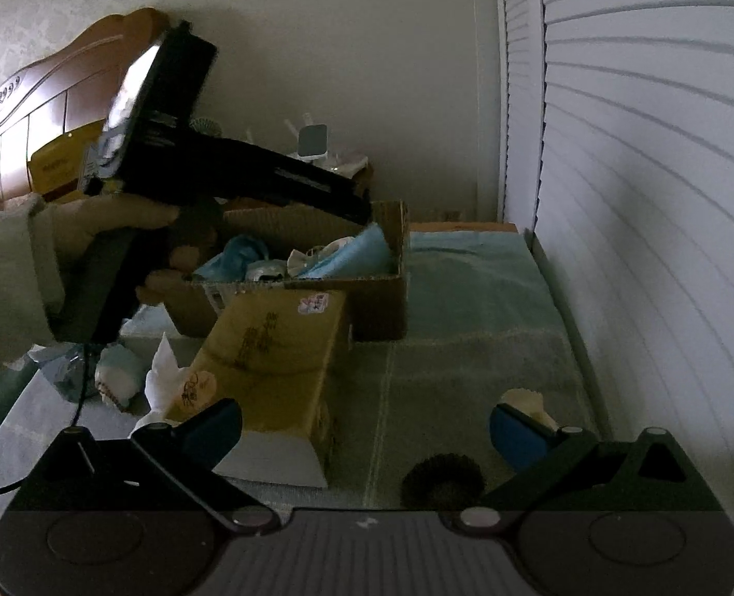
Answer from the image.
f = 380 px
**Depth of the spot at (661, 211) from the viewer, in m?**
approximately 0.170 m

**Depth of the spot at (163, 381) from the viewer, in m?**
approximately 0.255 m

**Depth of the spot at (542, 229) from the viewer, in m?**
approximately 0.436 m

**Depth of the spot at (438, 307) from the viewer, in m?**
approximately 0.342 m

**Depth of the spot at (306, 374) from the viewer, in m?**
approximately 0.215 m

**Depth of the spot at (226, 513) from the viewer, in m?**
approximately 0.055 m

